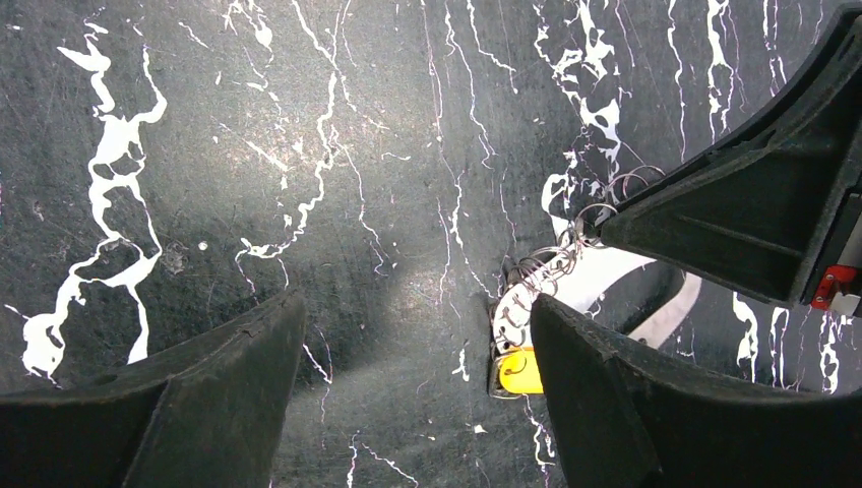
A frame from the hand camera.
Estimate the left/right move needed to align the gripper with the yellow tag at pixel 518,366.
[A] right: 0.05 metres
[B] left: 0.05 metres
A
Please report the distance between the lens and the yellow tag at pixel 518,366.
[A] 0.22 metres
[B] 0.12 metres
A
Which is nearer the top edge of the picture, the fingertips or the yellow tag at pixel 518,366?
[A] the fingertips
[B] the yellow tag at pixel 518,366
A
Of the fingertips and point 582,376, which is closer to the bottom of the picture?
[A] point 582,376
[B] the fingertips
A
